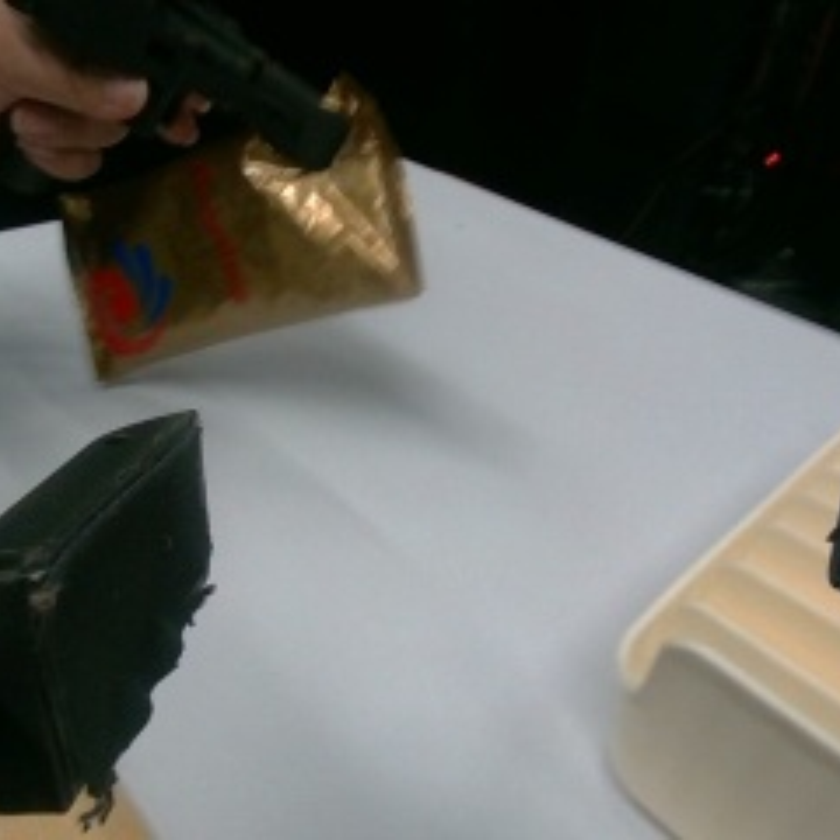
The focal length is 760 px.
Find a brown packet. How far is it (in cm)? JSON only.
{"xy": [229, 246], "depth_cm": 34.6}
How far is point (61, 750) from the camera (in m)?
0.064
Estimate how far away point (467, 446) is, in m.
0.388
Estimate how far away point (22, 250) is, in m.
0.532
